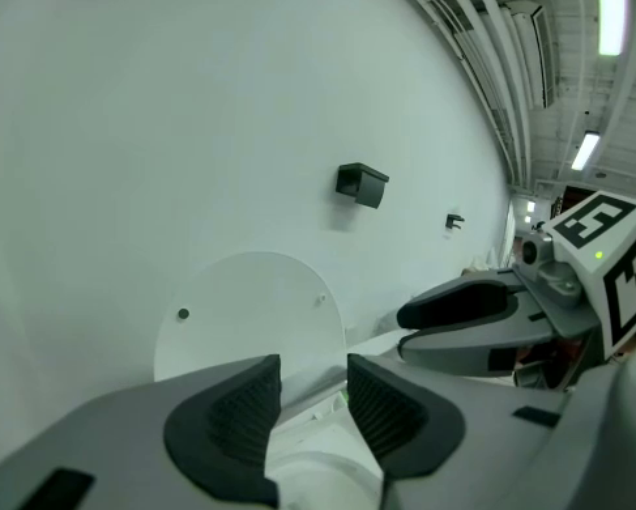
(1) Find a black bracket. Give the pixel, then the depth in metres. Not visible? Then just say "None".
Solution: (362, 182), 0.636 m
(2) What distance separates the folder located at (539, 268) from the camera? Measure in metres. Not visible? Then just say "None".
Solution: None
